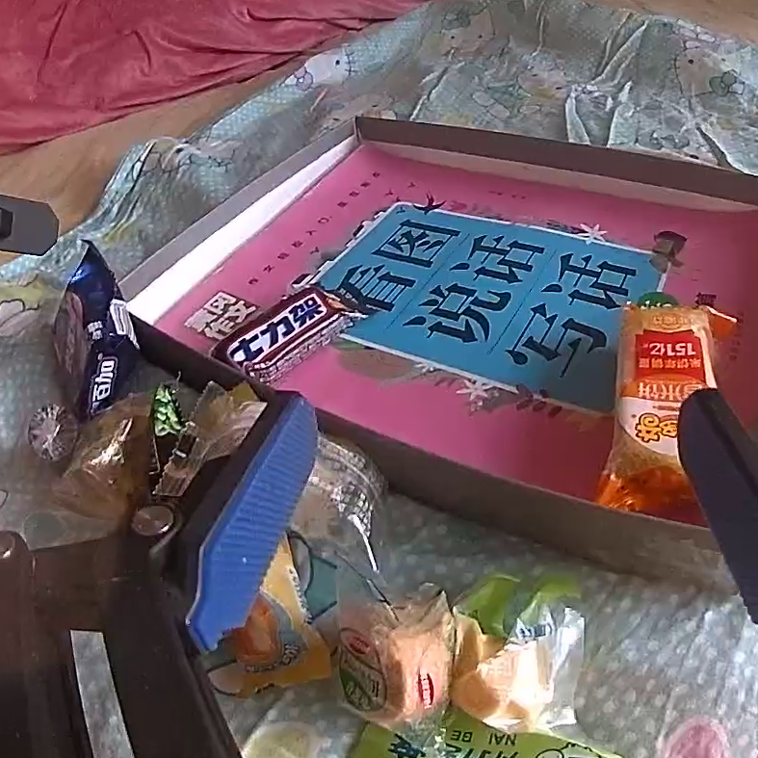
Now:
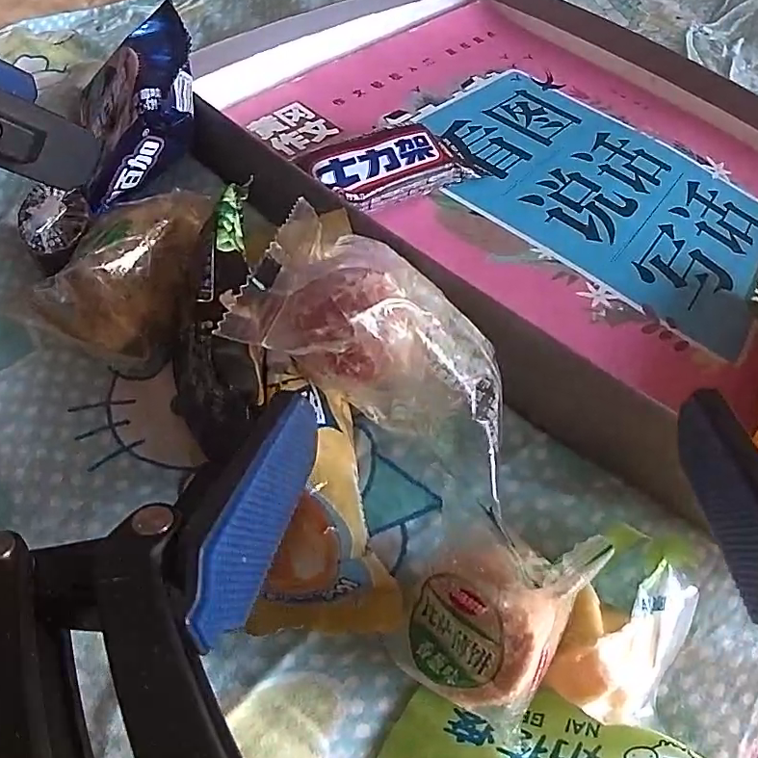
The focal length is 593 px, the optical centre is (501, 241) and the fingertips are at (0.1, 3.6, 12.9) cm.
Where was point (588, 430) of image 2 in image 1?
[478, 504]
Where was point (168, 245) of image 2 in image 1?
[134, 436]
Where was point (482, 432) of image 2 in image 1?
[358, 529]
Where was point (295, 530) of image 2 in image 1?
[252, 614]
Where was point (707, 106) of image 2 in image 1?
[578, 175]
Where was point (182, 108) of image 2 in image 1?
[121, 331]
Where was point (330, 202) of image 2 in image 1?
[237, 378]
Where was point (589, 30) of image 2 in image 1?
[461, 141]
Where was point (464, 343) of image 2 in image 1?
[328, 464]
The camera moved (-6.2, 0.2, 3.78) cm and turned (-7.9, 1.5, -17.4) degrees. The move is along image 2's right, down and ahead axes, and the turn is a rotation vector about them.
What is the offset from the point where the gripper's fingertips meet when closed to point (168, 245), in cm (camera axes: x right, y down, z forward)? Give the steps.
Match in image 1: (134, 436)
Lens distortion: too large to triangulate
Depth ~ 14.2 cm
Right of the camera ~ -9.0 cm
Down from the camera ~ 0.1 cm
Offset = (right, down, depth) - fingertips = (-9.0, 0.1, 14.2) - (0.1, 3.6, 12.9) = (-9.1, -3.5, 1.3) cm
Is that point where the fingertips would close? no
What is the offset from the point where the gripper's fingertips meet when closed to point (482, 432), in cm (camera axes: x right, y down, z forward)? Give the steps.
Match in image 1: (358, 529)
Lens distortion: too large to triangulate
Depth ~ 12.1 cm
Right of the camera = (x - centre x) * depth / focal length = (482 - 501) * 12.1 / 593 = -0.4 cm
Down from the camera = (y - centre y) * depth / focal length = (432 - 241) * 12.1 / 593 = 3.9 cm
Offset = (right, down, depth) - fingertips = (-0.4, 3.9, 12.1) - (0.1, 3.6, 12.9) = (-0.5, 0.3, -0.8) cm
Is that point where the fingertips would close? yes
